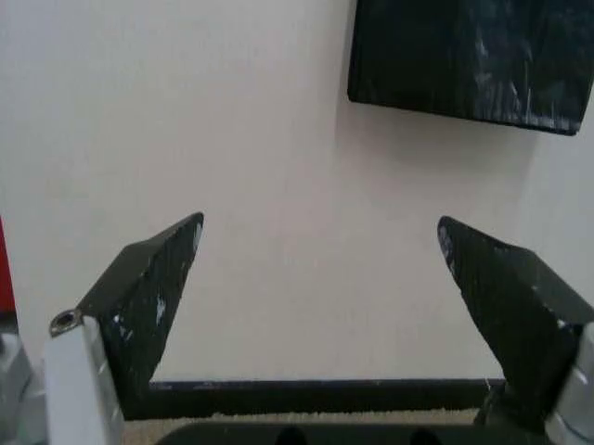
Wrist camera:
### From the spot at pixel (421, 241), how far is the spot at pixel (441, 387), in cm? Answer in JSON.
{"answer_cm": 23.8}

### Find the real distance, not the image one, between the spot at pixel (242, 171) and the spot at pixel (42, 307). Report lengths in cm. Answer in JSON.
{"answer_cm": 30.0}

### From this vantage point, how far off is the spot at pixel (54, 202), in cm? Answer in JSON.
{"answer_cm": 36.3}

